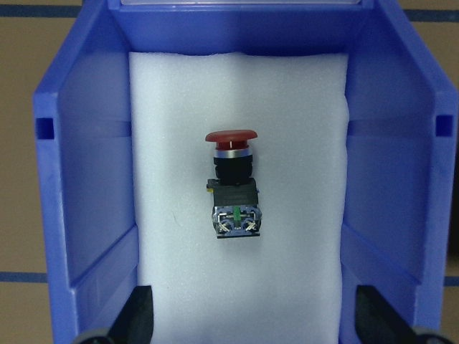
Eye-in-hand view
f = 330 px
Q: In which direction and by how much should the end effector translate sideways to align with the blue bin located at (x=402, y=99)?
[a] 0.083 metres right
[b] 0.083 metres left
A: [a] 0.083 metres right
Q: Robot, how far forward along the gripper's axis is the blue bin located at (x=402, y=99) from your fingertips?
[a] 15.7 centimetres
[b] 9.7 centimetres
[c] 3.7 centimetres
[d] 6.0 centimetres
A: [c] 3.7 centimetres
